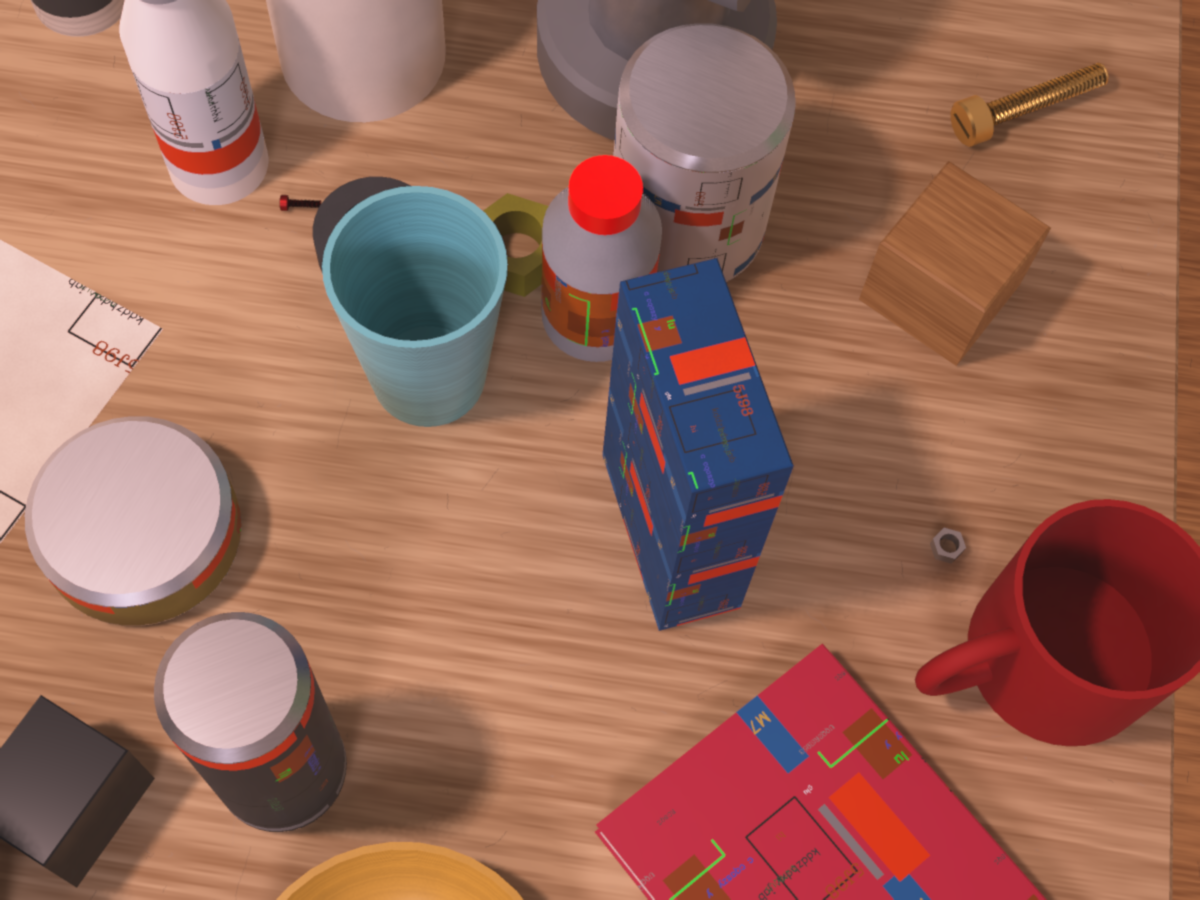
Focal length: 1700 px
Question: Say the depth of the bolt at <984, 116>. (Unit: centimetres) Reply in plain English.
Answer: The bolt at <984, 116> appears at a camera distance of 81.4 cm.

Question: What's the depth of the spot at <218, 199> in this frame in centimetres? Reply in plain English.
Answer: The camera's distance to the spot at <218, 199> comes out to 79.9 cm.

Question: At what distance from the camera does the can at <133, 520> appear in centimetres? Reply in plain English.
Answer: Relative to the camera, the can at <133, 520> sits at a depth of 70.3 cm.

